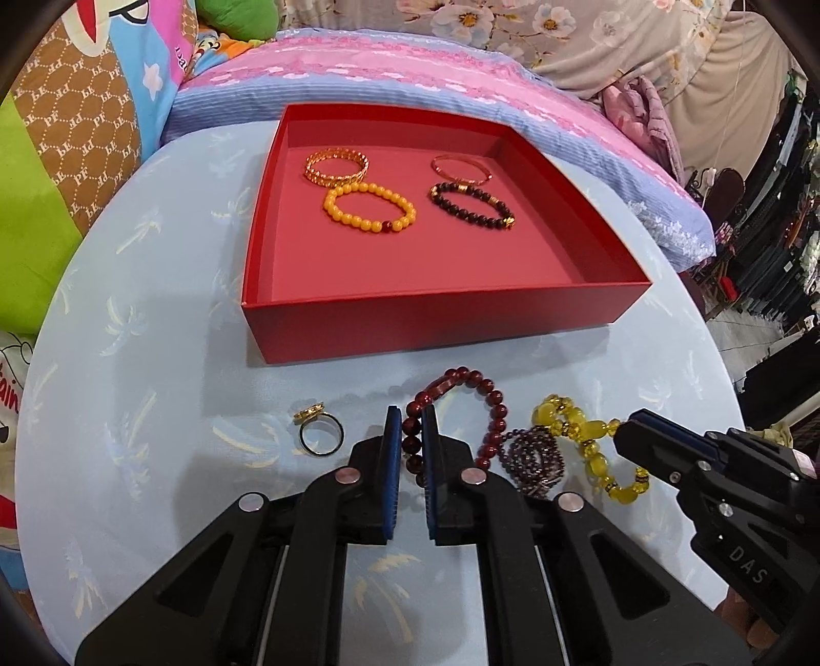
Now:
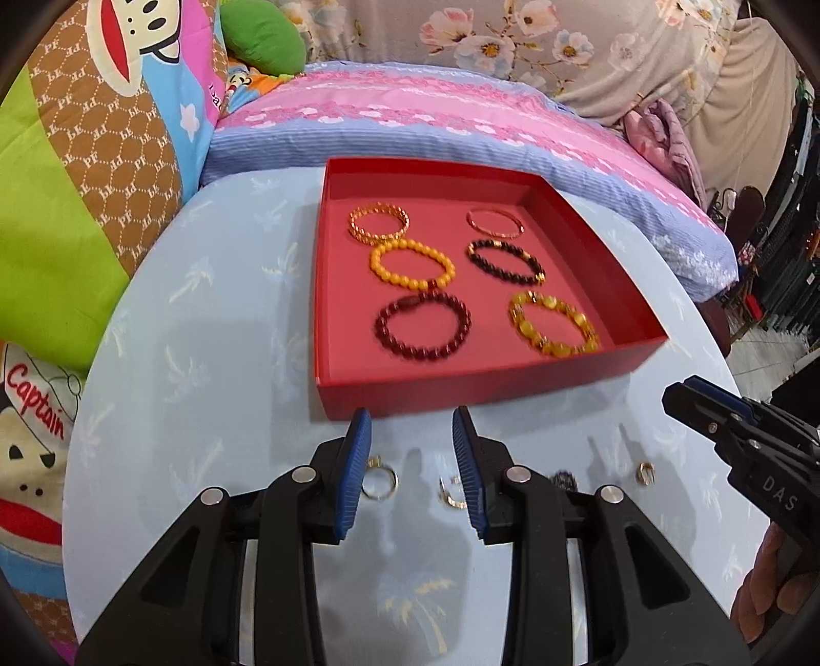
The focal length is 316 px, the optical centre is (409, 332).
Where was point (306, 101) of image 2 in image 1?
[274, 61]
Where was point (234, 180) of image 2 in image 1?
[194, 136]
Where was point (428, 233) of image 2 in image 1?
[389, 178]
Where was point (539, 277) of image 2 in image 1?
[508, 221]
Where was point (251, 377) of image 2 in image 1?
[189, 321]
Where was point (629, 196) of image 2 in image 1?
[604, 160]
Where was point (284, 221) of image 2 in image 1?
[239, 168]
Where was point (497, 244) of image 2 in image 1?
[463, 188]
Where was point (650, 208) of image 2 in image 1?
[626, 173]
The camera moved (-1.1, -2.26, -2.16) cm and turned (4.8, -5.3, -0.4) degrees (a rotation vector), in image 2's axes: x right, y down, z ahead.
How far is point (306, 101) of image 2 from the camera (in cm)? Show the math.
Same point in image 1: (274, 61)
Lens distortion: too large to triangulate
Estimated depth ≈ 45.4 cm
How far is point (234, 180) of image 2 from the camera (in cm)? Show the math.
Same point in image 1: (194, 136)
Lens distortion: too large to triangulate
Estimated depth ≈ 32.6 cm
